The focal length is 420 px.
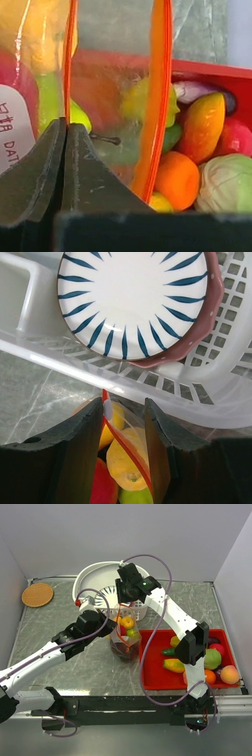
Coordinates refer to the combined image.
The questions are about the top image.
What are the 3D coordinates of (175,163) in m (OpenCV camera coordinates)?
(0.060, 0.045, 0.527)

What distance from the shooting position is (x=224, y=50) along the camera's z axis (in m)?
0.724

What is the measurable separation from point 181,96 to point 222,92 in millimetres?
79

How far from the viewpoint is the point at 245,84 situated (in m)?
0.637

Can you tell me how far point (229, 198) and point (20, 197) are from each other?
484 millimetres

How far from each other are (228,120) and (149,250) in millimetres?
614

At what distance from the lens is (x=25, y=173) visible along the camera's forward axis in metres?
0.095

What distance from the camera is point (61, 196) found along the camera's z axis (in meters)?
0.091

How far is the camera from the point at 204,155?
577mm

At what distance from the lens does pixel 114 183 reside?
92 millimetres

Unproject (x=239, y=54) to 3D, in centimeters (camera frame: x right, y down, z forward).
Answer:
(20.3, -12.9, 76.0)

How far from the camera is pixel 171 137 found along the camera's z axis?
0.534m

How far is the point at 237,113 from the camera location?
66.0cm

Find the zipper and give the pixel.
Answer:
[167,47]

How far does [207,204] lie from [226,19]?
0.343 m
